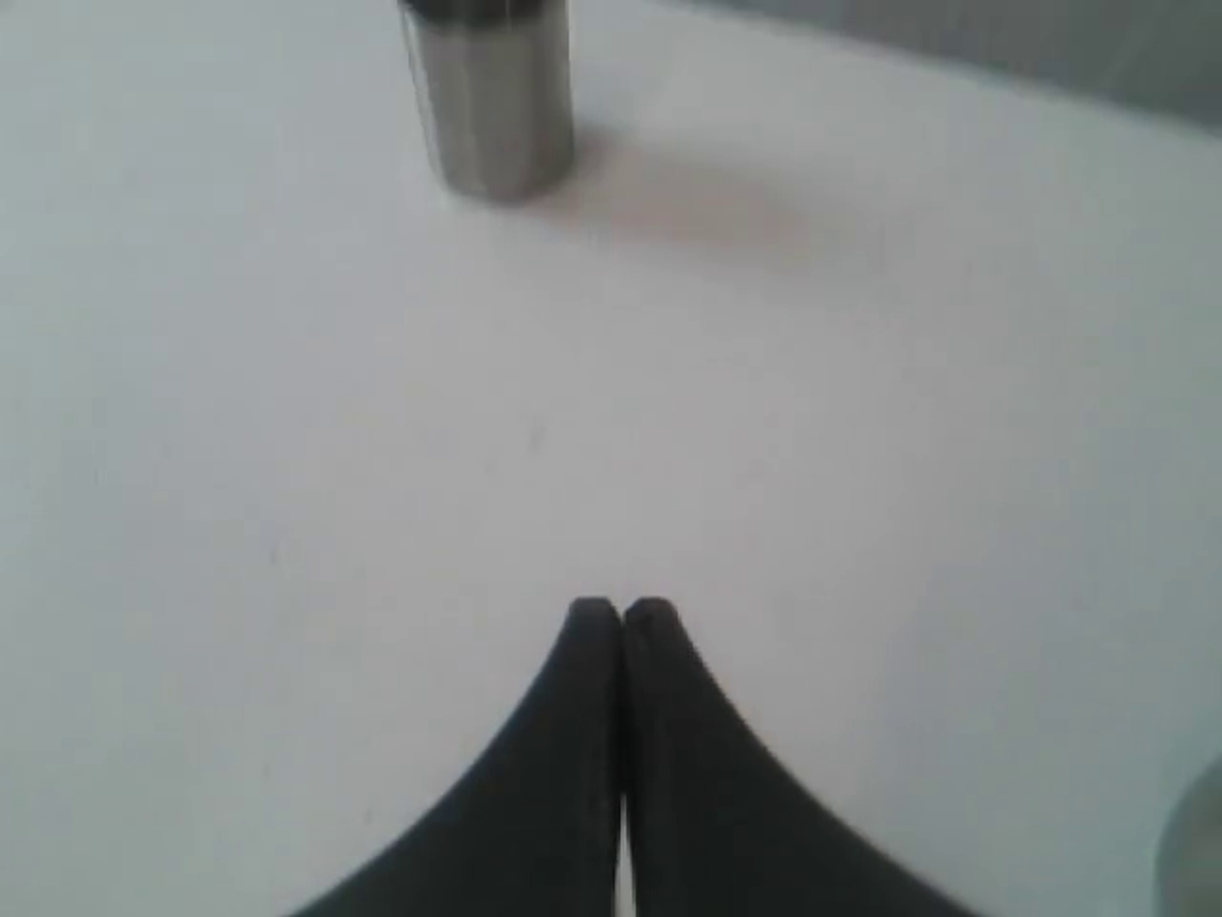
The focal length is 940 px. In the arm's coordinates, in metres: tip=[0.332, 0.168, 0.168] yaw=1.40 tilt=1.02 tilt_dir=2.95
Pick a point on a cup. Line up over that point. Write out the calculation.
Cup: pixel (491, 98)
Where the gripper would land: below the picture
Gap right in the picture ≈ -0.046 m
Gap up in the picture ≈ 0.298 m
Picture right, in the arm's axes = (cos(yaw), sin(yaw)) = (cos(1.40), sin(1.40)) = (0.170, 0.985)
Picture up, in the arm's axes = (-sin(yaw), cos(yaw)) = (-0.985, 0.170)
Move = gap right × picture right + gap up × picture up = -0.046 × (0.170, 0.985) + 0.298 × (-0.985, 0.170) = (-0.301, 0.005) m
Goal = tip + move = (0.332, 0.168) + (-0.301, 0.005) = (0.031, 0.173) m
Distance to move = √((-0.301)² + 0.005²) = 0.301 m
Lined up already (within 0.02 m)? 0.301 ≥ 0.02, so no
